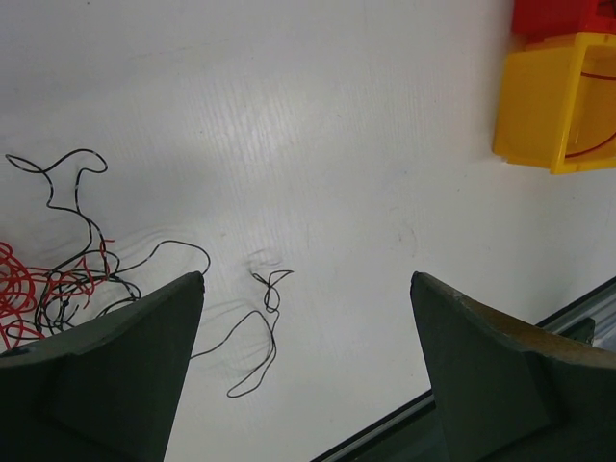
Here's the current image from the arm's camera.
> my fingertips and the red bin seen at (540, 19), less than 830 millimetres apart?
Yes
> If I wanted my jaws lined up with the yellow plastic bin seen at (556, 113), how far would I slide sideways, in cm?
Approximately 22.0 centimetres right.
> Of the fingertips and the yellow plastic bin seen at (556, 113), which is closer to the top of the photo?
The yellow plastic bin seen at (556, 113) is closer to the top edge than the fingertips.
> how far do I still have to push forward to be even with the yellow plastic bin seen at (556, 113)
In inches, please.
Still 8.4 inches.
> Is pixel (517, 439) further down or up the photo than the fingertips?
In the photo, pixel (517, 439) appears further down.
